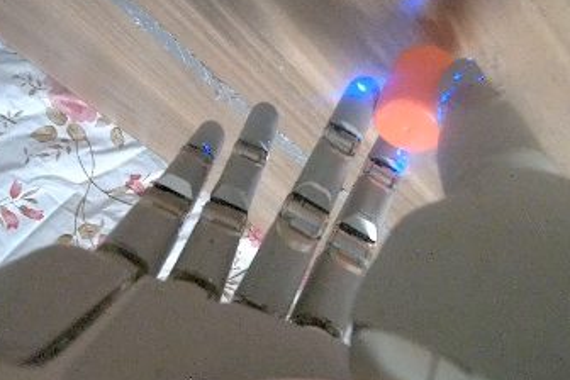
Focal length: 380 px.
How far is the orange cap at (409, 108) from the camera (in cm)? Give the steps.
True size ≈ 3.7 cm
Edges: (403, 148), (421, 45)
Size in the image = sqrt((421 - 403)^2 + (148 - 45)^2) = 105 px
Depth = focal length * true size / size in the image = 380 * 3.7 / 105 = 13.4 cm
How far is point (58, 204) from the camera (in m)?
0.44
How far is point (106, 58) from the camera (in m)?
0.31
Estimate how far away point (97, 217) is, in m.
0.46
